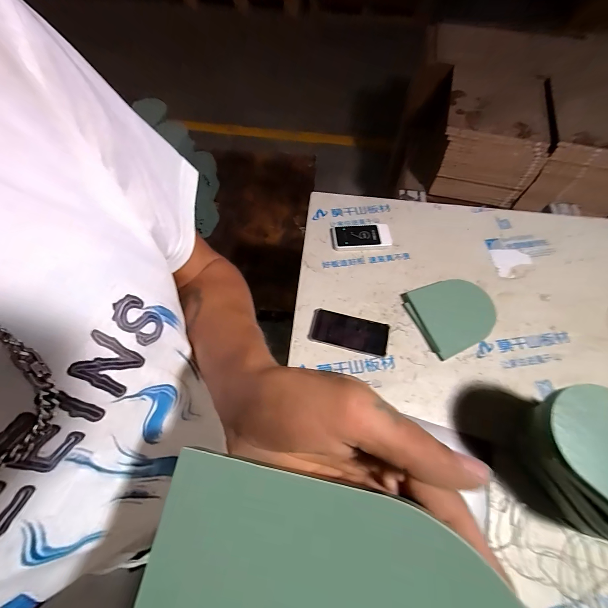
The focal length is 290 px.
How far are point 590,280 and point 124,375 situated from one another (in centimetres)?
96.2

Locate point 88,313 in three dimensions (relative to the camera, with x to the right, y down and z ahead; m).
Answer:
(-0.122, 0.005, 0.164)

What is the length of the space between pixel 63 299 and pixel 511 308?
796 millimetres

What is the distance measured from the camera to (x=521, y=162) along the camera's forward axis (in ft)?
3.41

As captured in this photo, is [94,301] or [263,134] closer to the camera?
[94,301]

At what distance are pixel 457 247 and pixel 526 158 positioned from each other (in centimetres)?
60.6

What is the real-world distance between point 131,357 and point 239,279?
0.15 metres

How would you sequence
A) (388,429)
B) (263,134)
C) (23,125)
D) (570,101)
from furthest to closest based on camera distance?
1. (263,134)
2. (570,101)
3. (23,125)
4. (388,429)

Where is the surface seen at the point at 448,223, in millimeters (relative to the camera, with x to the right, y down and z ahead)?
(390, -217, 778)

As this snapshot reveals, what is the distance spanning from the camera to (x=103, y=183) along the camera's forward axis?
0.603ft

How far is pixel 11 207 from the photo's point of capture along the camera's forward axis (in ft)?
0.45

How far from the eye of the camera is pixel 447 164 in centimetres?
113.3

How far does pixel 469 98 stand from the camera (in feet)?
3.52

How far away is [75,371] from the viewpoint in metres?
0.16

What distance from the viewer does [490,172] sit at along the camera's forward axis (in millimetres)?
1104

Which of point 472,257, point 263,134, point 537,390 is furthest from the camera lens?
point 263,134

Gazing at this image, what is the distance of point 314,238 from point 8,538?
0.69 m

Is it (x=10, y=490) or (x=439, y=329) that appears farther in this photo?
(x=439, y=329)

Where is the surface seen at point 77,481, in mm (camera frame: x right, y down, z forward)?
(-140, 110, 180)

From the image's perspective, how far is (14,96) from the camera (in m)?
0.14

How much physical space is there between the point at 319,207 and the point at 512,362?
23.17 inches

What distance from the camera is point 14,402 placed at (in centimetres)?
14.1

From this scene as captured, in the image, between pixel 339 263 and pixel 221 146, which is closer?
pixel 339 263
